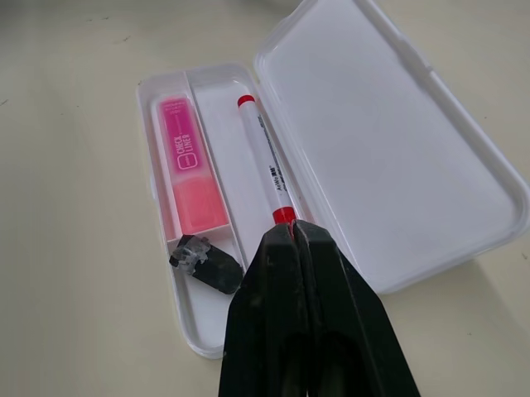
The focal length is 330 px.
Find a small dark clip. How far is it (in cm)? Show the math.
Pixel: (205, 263)
Edges: (199, 280), (216, 248)
Apparent size = √((216 - 199)² + (280 - 248)²) = 36 px
Actual size ≈ 1.9 cm
Depth = focal length · actual size / apparent size = 330 · 1.9 / 36 = 17.4 cm
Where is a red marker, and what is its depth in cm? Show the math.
Pixel: (265, 172)
Edges: (256, 163), (275, 156)
Apparent size = √((275 - 256)² + (163 - 156)²) = 20 px
Actual size ≈ 1.3 cm
Depth = focal length · actual size / apparent size = 330 · 1.3 / 20 = 21.4 cm
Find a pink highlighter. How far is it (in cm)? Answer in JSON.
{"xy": [189, 175], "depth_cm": 19.8}
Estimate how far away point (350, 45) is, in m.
0.197
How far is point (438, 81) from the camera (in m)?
0.158
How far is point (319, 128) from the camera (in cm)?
20.7
